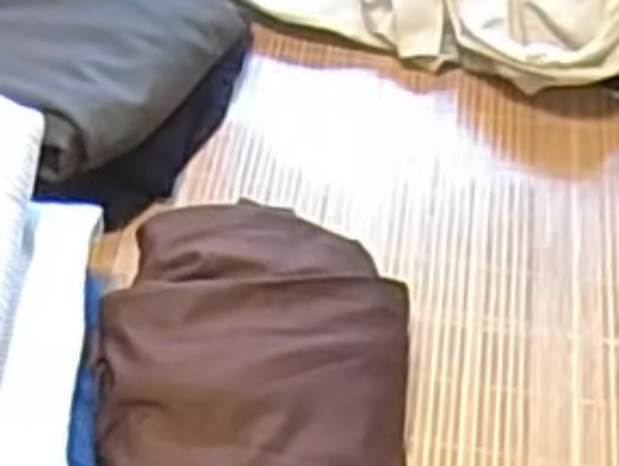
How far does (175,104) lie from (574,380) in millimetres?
335

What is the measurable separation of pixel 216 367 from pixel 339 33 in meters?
0.390

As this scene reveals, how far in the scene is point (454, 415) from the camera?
825 mm

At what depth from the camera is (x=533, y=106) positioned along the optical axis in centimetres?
100.6

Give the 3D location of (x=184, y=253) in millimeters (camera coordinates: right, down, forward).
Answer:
(-77, 13, 784)

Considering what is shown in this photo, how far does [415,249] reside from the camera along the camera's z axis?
0.909 metres

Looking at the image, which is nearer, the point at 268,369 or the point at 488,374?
the point at 268,369

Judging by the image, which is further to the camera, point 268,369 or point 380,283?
point 380,283

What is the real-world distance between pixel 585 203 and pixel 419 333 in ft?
0.551

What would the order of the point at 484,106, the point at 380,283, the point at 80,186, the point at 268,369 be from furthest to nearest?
the point at 484,106
the point at 80,186
the point at 380,283
the point at 268,369

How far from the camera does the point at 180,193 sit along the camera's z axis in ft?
3.032

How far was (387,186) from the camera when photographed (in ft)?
3.115

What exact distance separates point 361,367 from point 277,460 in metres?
0.079

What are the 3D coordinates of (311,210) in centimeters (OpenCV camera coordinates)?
(0.1, -1.6, 92.8)

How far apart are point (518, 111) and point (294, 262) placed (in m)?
0.287

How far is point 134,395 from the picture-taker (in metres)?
0.741

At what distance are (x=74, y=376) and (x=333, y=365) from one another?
0.498 feet

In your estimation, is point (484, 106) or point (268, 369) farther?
point (484, 106)

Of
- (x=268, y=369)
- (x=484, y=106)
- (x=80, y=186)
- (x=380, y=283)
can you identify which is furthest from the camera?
(x=484, y=106)

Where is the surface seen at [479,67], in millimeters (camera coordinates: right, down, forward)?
(133, -130, 1019)

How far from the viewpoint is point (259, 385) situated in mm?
740

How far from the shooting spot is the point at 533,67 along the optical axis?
0.968m

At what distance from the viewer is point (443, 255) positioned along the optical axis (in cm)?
90.5
